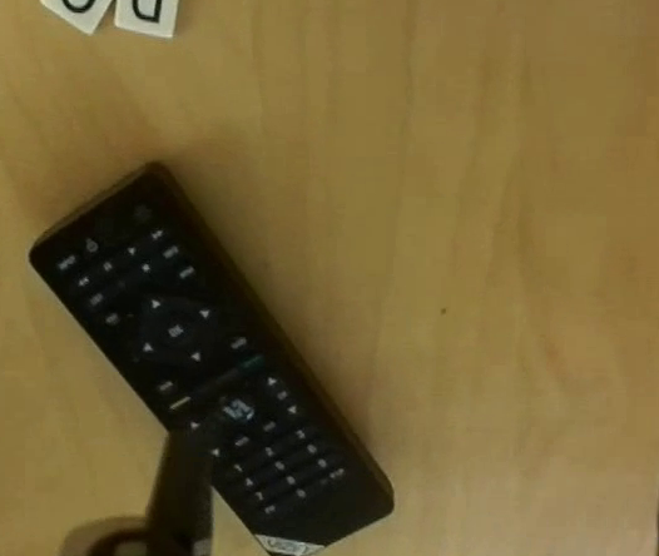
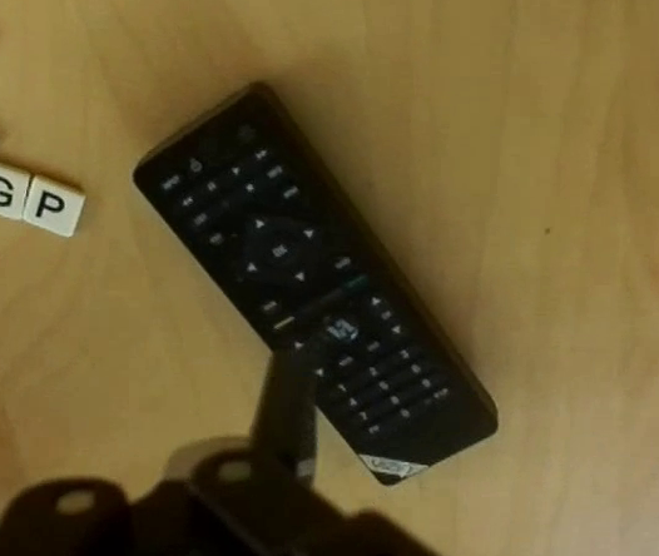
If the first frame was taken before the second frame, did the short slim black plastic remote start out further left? yes
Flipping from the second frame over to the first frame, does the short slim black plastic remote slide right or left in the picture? left
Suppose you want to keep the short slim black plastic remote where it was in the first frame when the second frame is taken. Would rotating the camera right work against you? no
